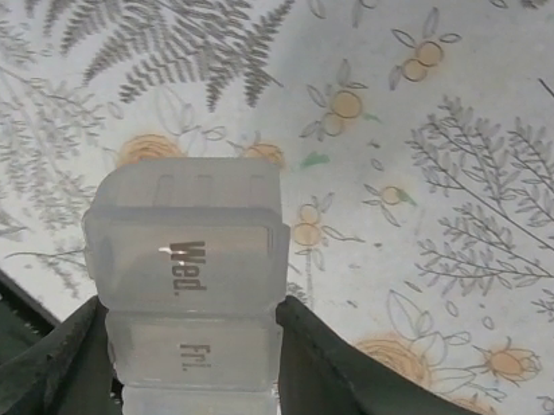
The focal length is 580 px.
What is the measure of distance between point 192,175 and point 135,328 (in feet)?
0.126

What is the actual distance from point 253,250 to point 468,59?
154 mm

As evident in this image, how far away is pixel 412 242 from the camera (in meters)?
0.260

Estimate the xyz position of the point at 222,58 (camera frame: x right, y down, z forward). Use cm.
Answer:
(-2.5, -6.5, 25.8)

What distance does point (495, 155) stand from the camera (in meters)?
0.242

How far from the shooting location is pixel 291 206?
0.885 feet

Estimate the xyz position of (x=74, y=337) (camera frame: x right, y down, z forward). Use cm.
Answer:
(-3.8, 2.5, 10.4)

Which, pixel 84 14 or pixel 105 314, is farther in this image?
pixel 84 14

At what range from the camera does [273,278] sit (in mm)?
123

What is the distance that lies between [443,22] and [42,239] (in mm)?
226

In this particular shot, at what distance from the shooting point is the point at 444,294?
263mm

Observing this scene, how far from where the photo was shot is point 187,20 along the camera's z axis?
0.844ft

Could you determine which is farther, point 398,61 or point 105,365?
point 398,61

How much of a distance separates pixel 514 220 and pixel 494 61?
2.51 inches

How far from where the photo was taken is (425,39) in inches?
9.32

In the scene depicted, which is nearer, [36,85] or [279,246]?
[279,246]

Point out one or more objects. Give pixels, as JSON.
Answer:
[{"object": "colourless see-through container", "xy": [187, 275]}]

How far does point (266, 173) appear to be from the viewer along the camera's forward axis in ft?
0.412
